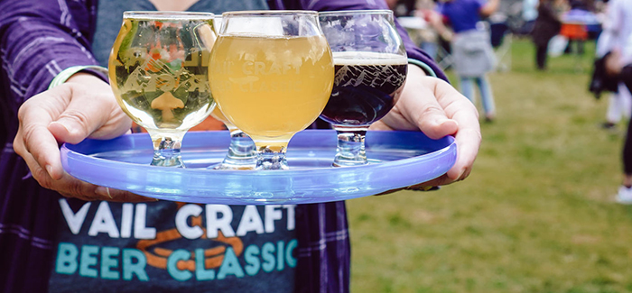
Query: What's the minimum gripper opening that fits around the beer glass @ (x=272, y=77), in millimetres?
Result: Something like 90 mm.
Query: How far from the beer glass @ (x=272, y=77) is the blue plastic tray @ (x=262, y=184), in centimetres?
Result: They're about 8.2 cm apart.
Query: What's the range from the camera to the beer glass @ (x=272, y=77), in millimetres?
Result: Roughly 705 mm.
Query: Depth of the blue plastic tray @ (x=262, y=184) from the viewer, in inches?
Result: The camera is 26.7 in from the blue plastic tray @ (x=262, y=184).
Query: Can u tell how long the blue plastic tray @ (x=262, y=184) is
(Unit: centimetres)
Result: 28.6 cm, roughly.
